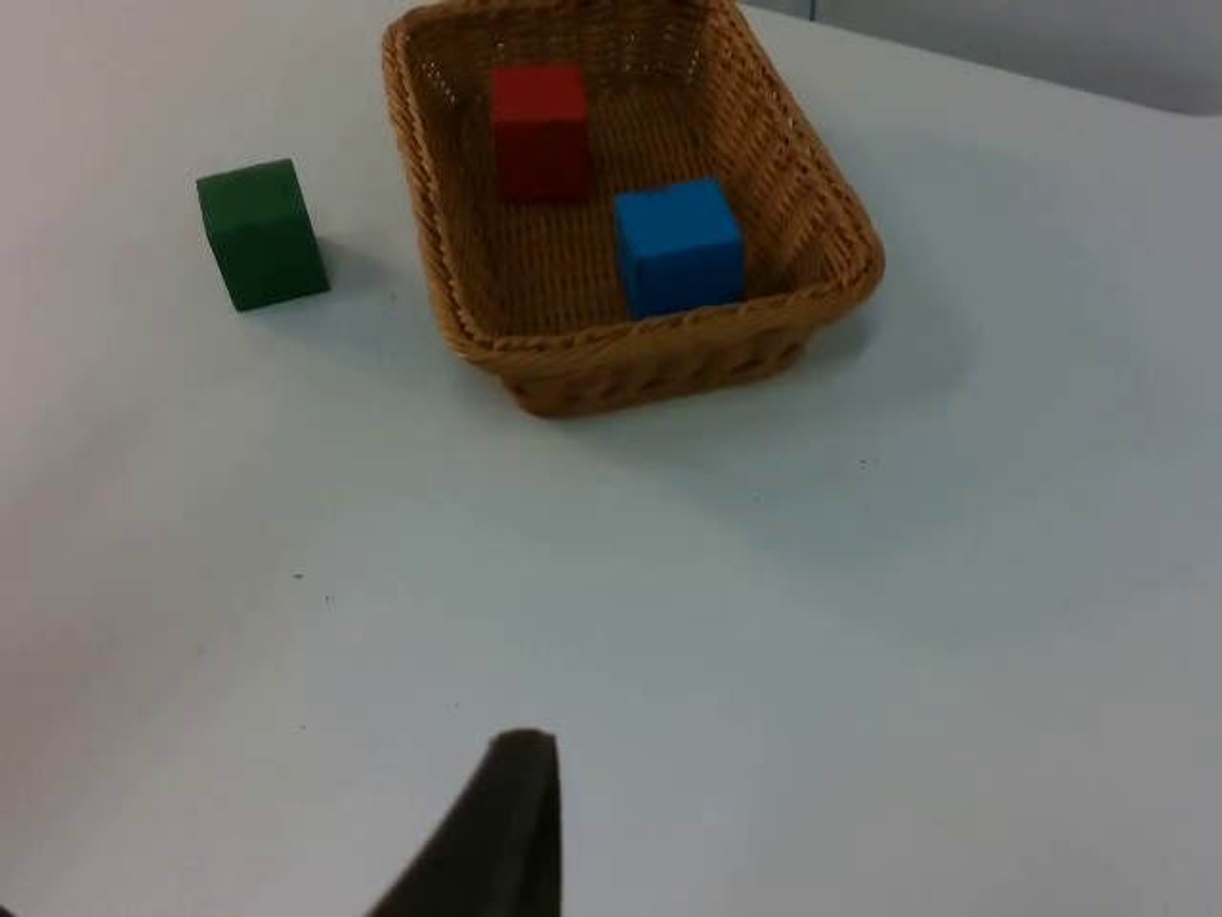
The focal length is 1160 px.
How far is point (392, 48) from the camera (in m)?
0.624
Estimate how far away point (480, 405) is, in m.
0.545
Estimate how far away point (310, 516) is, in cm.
50.6
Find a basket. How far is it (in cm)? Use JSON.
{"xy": [650, 363], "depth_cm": 50.6}
